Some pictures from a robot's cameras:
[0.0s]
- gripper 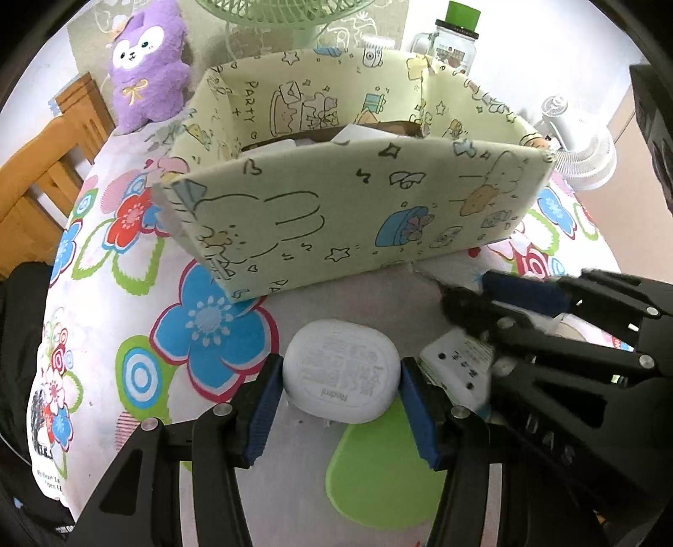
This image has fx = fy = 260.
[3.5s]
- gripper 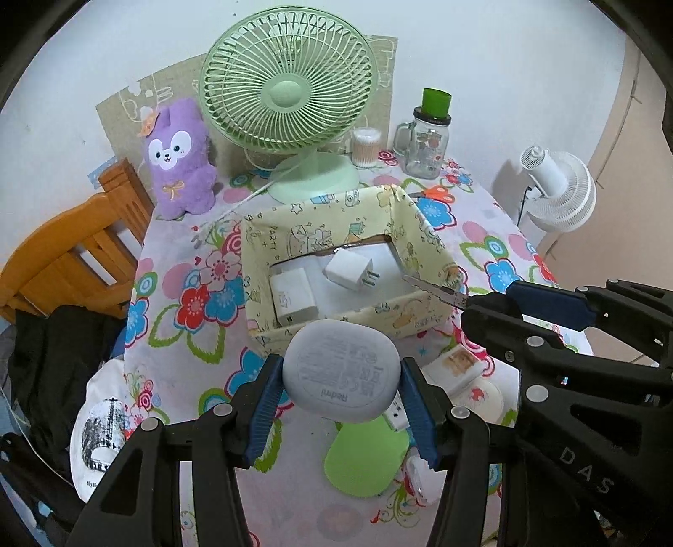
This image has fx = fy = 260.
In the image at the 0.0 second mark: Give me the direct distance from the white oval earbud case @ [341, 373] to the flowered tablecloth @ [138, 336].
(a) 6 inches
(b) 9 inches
a
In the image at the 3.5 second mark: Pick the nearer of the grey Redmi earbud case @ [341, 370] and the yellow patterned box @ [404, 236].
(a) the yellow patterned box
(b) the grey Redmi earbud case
b
